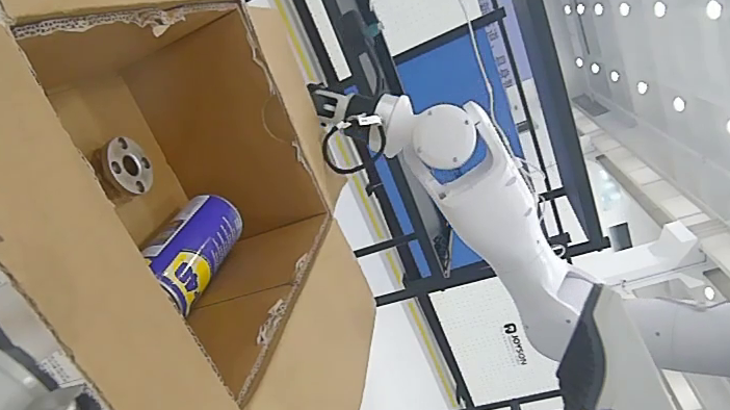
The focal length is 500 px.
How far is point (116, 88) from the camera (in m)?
0.495
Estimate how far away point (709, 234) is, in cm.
489.4
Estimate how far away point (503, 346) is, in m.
3.696
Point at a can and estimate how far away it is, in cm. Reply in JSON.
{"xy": [190, 248], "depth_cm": 44.4}
